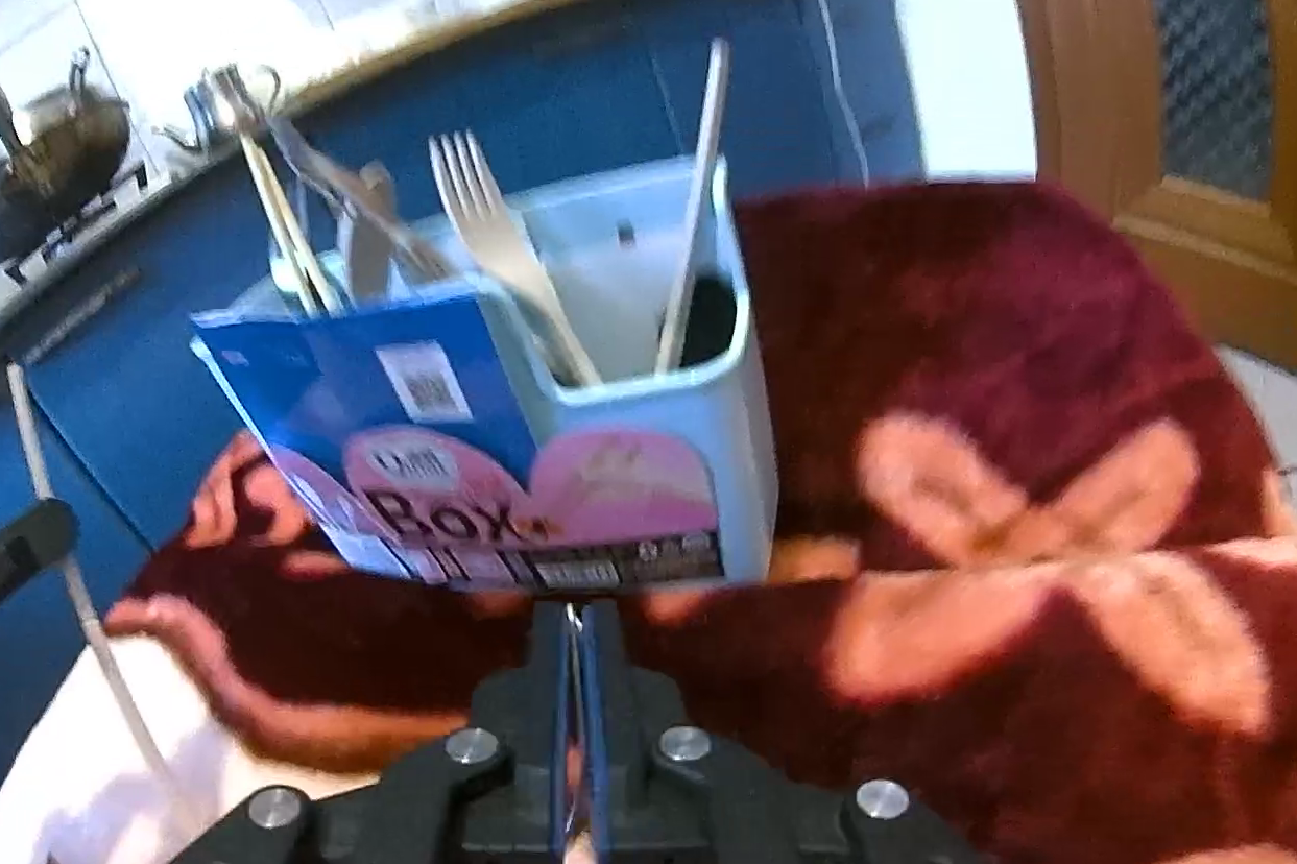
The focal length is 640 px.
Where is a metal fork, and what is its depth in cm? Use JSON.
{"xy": [471, 196], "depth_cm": 18.1}
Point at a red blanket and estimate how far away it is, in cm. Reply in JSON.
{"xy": [1050, 601], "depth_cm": 13.8}
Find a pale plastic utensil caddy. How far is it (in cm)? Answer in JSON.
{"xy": [604, 234], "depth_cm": 19.2}
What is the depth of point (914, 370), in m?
0.233
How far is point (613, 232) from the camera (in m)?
0.190
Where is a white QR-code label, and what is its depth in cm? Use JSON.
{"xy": [418, 370], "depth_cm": 15.9}
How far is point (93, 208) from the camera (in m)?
0.635
